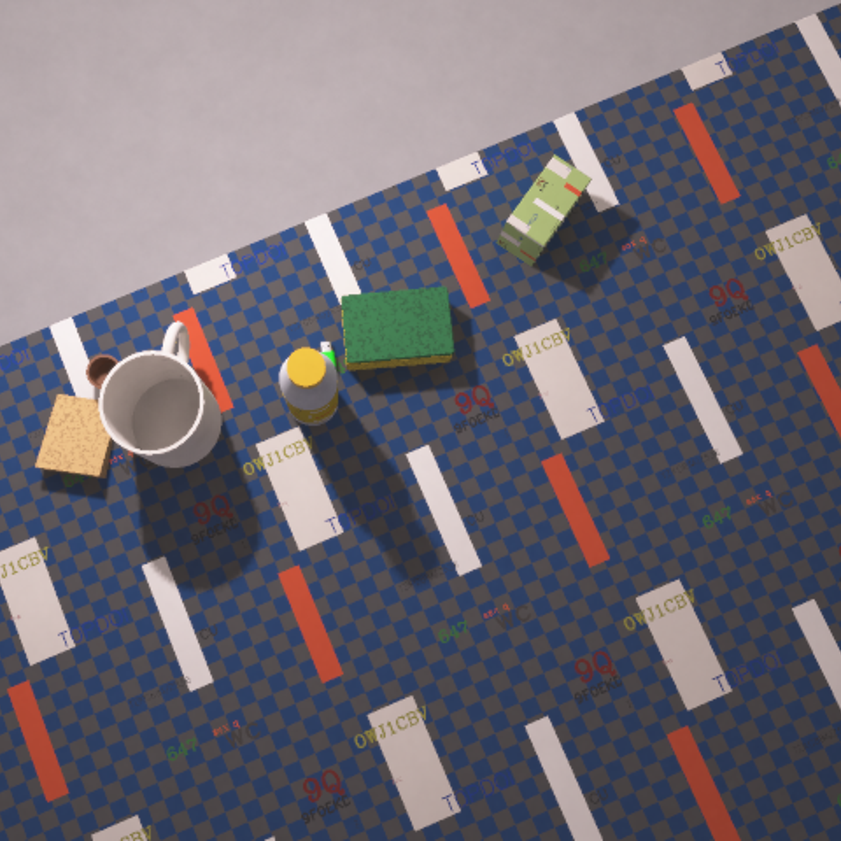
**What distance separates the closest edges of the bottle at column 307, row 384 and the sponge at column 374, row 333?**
1.9cm

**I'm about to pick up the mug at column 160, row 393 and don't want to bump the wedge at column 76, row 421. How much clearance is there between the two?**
1.2cm

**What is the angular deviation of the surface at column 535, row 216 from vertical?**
90 degrees

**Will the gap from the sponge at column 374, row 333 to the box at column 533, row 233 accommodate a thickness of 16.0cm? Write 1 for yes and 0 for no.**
0

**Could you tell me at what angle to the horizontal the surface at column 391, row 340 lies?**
0 degrees

